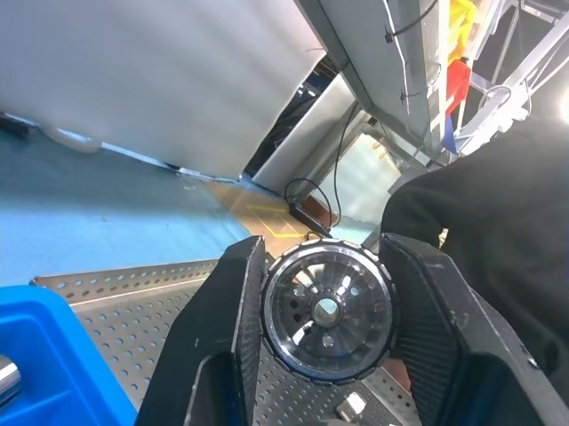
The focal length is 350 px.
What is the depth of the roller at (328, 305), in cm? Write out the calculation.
Physical size: about 3.3 cm
Edge pixels: (328, 239), (328, 382)
Size in the image = 382 - 239 = 143 px
Distance from the camera = focal length * physical size / size in the image = 350 * 3.3 / 143 = 8.1 cm
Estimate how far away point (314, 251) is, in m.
0.09
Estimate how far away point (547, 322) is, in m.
0.52
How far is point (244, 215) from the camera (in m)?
0.82
